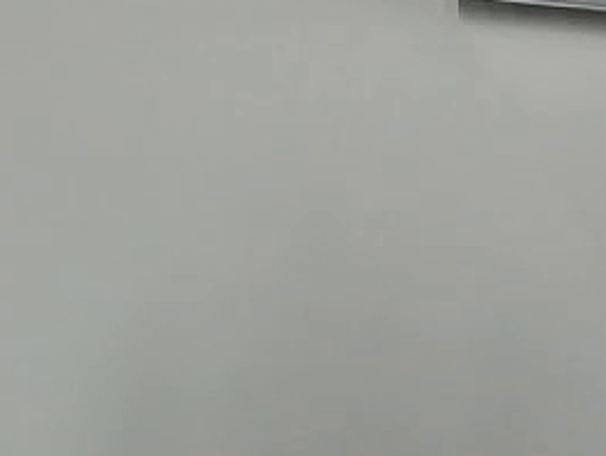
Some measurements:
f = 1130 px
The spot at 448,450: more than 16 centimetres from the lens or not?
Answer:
yes
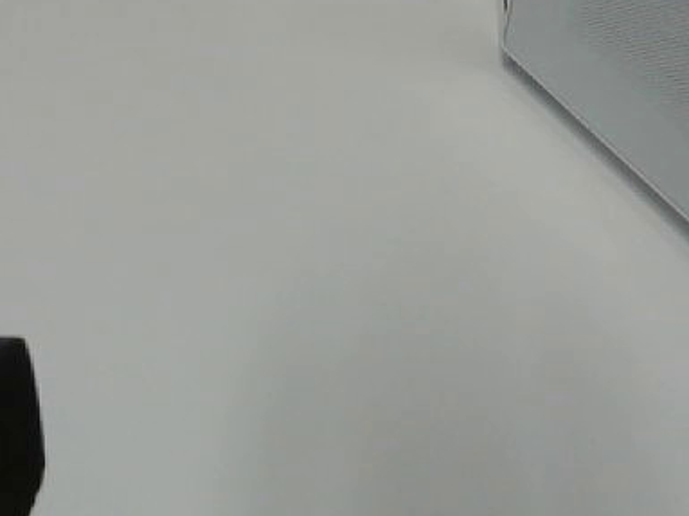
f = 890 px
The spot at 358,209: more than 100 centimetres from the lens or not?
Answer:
no
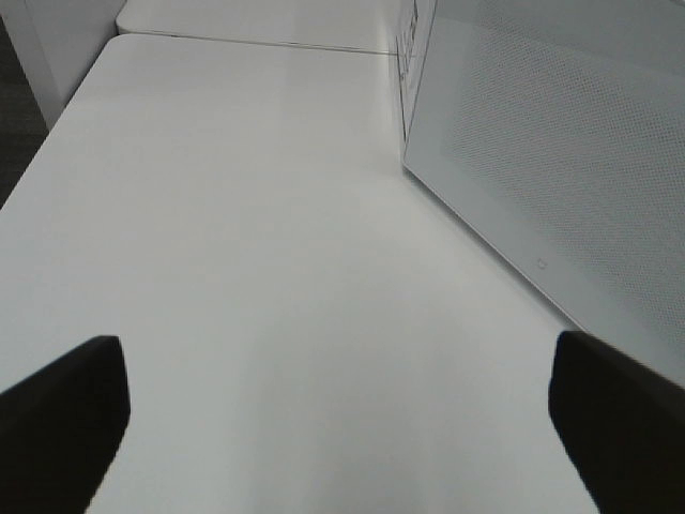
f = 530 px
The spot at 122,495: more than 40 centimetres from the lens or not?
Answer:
no
